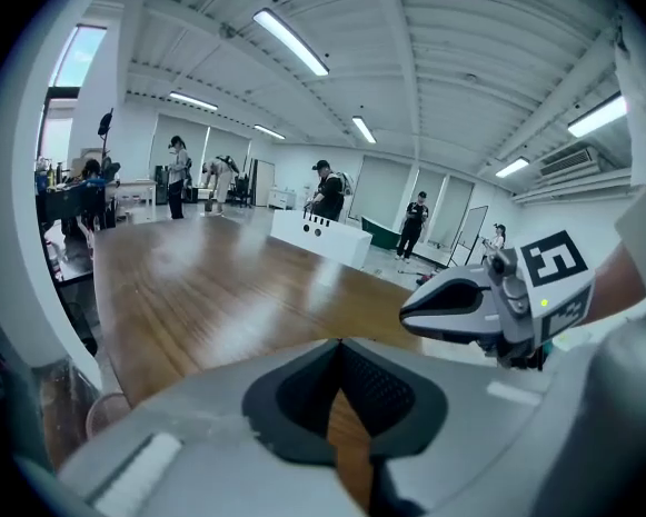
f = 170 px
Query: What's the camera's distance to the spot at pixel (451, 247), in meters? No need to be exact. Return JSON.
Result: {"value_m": 3.70}
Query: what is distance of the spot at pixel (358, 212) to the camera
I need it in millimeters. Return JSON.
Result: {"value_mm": 4760}
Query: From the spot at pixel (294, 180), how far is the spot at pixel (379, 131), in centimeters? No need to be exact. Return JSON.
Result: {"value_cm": 311}
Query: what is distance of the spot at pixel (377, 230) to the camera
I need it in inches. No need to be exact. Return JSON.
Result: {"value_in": 167}
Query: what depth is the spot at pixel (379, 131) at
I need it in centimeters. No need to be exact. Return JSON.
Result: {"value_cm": 312}
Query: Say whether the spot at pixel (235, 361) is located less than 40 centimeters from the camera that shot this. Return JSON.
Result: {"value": true}
